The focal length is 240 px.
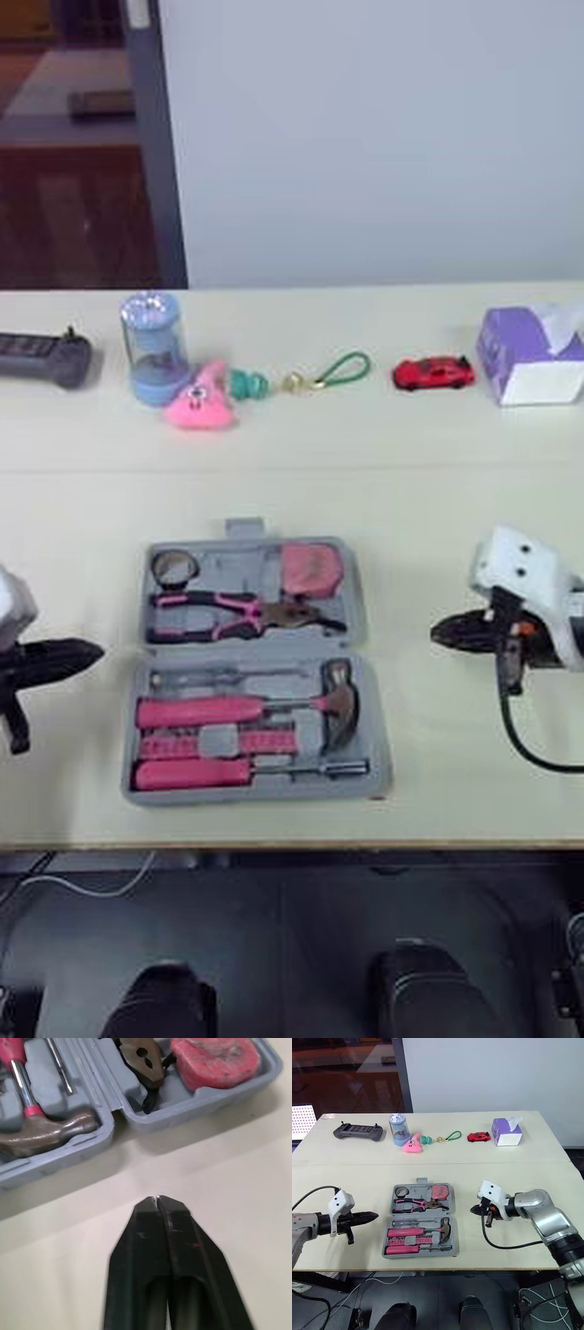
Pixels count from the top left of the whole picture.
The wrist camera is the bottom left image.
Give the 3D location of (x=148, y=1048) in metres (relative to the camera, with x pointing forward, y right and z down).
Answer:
(0.170, 0.001, -0.097)

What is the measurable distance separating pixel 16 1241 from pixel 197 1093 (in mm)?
146

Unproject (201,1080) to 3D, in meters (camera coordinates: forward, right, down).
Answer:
(0.158, 0.037, -0.069)

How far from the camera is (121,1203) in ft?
0.49

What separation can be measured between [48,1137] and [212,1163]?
106 millimetres

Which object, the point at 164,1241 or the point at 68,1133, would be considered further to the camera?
the point at 68,1133

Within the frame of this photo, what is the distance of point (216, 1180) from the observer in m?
0.15

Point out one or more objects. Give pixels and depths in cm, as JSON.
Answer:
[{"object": "hammer", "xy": [33, 1134], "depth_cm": 14.4}]

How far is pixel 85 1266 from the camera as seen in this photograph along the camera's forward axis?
136mm

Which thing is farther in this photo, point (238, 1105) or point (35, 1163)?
point (238, 1105)

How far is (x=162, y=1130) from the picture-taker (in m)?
0.16

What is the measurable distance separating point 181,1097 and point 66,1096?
0.258ft

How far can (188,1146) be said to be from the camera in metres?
0.16

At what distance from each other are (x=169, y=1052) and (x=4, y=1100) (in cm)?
12.2

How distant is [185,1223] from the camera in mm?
73

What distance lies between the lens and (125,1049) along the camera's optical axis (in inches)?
6.69

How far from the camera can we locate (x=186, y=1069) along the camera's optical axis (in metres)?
0.16
